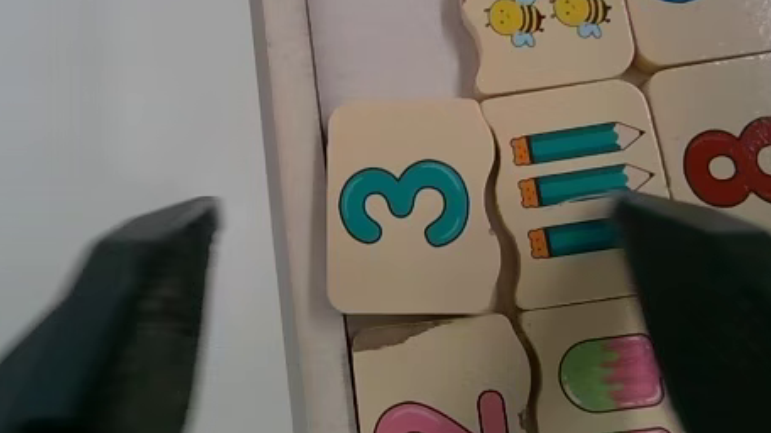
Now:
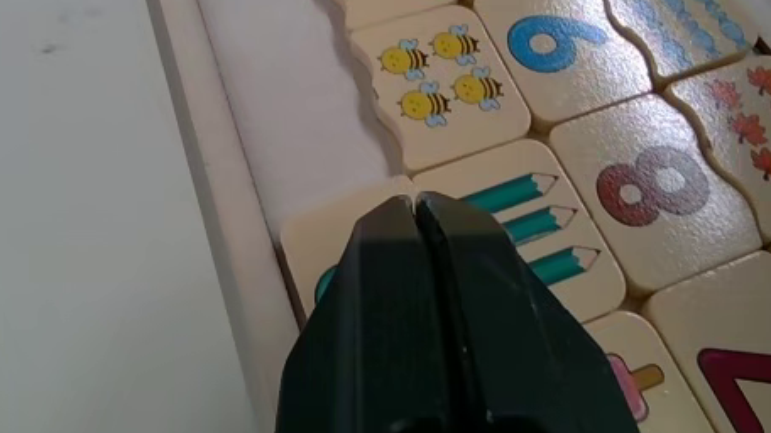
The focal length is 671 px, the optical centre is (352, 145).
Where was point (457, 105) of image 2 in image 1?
[552, 25]
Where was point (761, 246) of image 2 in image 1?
out of view
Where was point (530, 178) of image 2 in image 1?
[611, 128]
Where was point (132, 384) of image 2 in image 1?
hidden
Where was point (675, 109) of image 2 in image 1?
out of view
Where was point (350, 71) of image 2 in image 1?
out of view
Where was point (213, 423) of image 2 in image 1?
[238, 306]
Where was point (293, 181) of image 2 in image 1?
[354, 79]
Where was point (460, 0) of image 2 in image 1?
out of view
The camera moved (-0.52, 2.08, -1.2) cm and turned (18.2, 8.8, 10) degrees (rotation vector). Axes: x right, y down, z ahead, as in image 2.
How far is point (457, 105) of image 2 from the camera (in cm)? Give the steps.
In image 1: (552, 25)
Lens distortion: small
Without the rotation = (552, 25) rotated by (-18.2, -8.8, -10) degrees = (438, 217)
Shift in y = 217 - 105 = 112 px
Pixels from centre = 217 - 145 = 72 px
Depth = (focal length · move down - pixels from centre · move ahead) / shift = (671 · 2.08 - 72 · (-1.2)) / 112 = (1395.68 - (-86.4)) / 112 = 1482.08 / 112 = 13.2 cm
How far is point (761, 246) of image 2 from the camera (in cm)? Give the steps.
In image 1: out of view, so can't triangulate
Depth ≈ 11.9 cm
